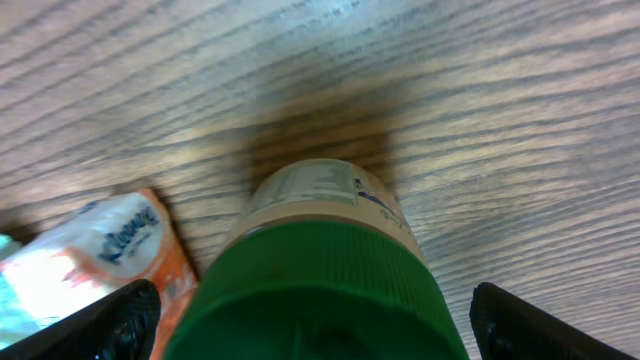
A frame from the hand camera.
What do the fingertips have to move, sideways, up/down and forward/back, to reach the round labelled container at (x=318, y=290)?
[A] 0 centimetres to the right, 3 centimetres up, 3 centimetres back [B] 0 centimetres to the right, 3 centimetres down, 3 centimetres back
A
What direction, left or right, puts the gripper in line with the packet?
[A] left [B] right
A
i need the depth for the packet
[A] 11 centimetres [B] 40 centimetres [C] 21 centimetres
A
